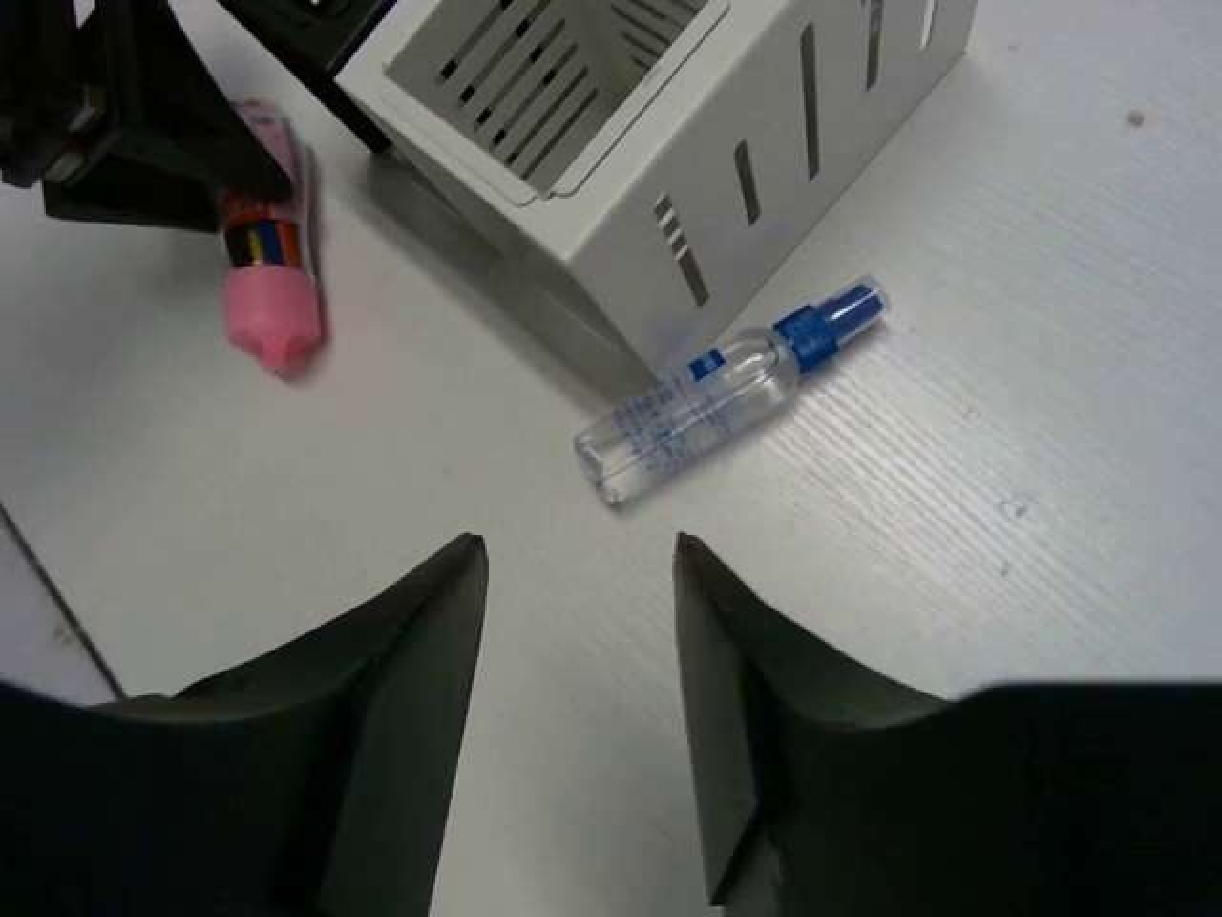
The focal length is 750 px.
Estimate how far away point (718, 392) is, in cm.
28.3
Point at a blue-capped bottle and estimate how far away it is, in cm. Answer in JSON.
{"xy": [726, 392], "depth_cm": 28.4}
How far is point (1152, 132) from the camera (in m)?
0.279
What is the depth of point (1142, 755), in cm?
3.1
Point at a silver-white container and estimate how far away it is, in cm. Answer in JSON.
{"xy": [764, 153], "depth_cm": 23.5}
